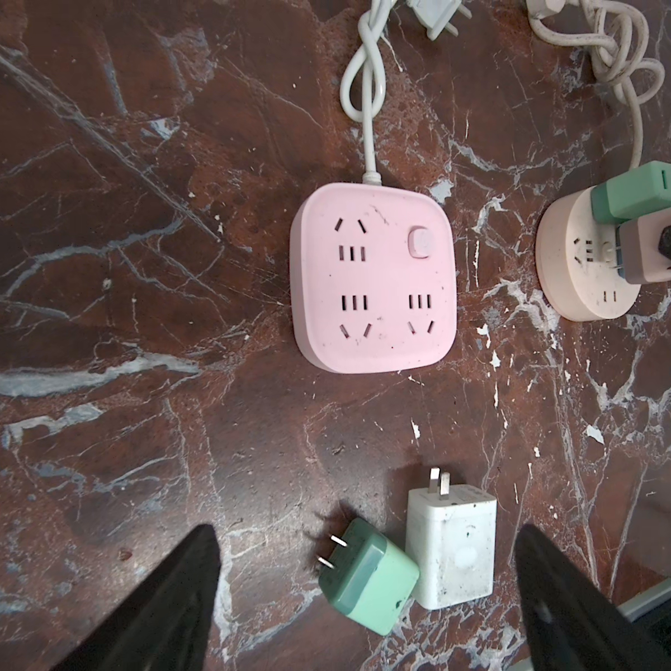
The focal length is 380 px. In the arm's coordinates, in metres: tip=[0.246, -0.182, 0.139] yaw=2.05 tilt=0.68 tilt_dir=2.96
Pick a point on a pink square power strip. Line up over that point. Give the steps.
Pink square power strip: pixel (371, 236)
Spot straight below the gripper: (262, 444)
Offset right in the image ≈ 0.051 m
Offset up in the image ≈ 0.107 m
Image right, in the arm's axes = (cos(yaw), sin(yaw)) = (cos(2.05), sin(2.05)) = (-0.461, 0.887)
Image up, in the arm's axes = (-sin(yaw), cos(yaw)) = (-0.887, -0.461)
Move = offset right · image right + offset up · image up = 0.051 · (-0.461, 0.887) + 0.107 · (-0.887, -0.461) = (-0.118, -0.004) m
Target = tip + move = (0.246, -0.182) + (-0.118, -0.004) = (0.128, -0.186) m
Distance to move = √((-0.118)² + (-0.004)²) = 0.118 m
Lined up to begin with (within 0.02 m)? 0.118 ≥ 0.02, so no
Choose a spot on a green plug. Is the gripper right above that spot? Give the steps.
Green plug: pixel (647, 189)
Spot straight below the gripper: (262, 444)
Offset right in the image ≈ 0.241 m
Offset up in the image ≈ 0.152 m
Image right, in the arm's axes = (cos(yaw), sin(yaw)) = (cos(2.05), sin(2.05)) = (-0.461, 0.887)
Image up, in the arm's axes = (-sin(yaw), cos(yaw)) = (-0.887, -0.461)
Move = offset right · image right + offset up · image up = 0.241 · (-0.461, 0.887) + 0.152 · (-0.887, -0.461) = (-0.246, 0.144) m
Target = tip + move = (0.246, -0.182) + (-0.246, 0.144) = (0.000, -0.038) m
Distance to move = √((-0.246)² + 0.144²) = 0.285 m
Lined up (within 0.02 m)? 0.285 ≥ 0.02, so no
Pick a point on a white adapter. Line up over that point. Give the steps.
White adapter: pixel (449, 511)
Spot straight below the gripper: (262, 444)
Offset right in the image ≈ 0.105 m
Offset up in the image ≈ -0.042 m
Image right, in the arm's axes = (cos(yaw), sin(yaw)) = (cos(2.05), sin(2.05)) = (-0.461, 0.887)
Image up, in the arm's axes = (-sin(yaw), cos(yaw)) = (-0.887, -0.461)
Move = offset right · image right + offset up · image up = 0.105 · (-0.461, 0.887) + (-0.042) · (-0.887, -0.461) = (-0.011, 0.112) m
Target = tip + move = (0.246, -0.182) + (-0.011, 0.112) = (0.235, -0.070) m
Distance to move = √((-0.011)² + 0.112²) = 0.113 m
Lined up to begin with (within 0.02 m)? 0.113 ≥ 0.02, so no
